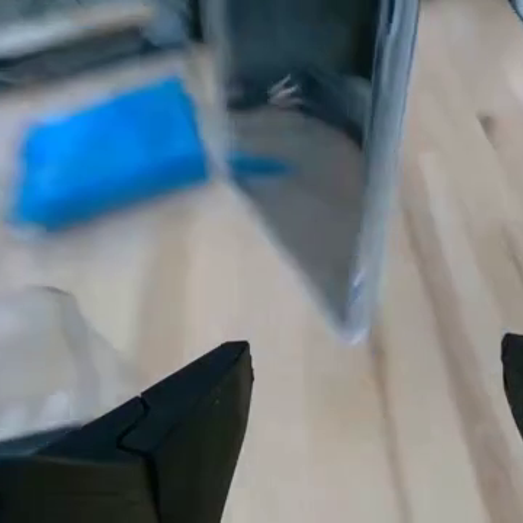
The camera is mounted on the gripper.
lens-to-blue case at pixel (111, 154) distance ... 49.0 centimeters
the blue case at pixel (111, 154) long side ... 20.0 centimeters
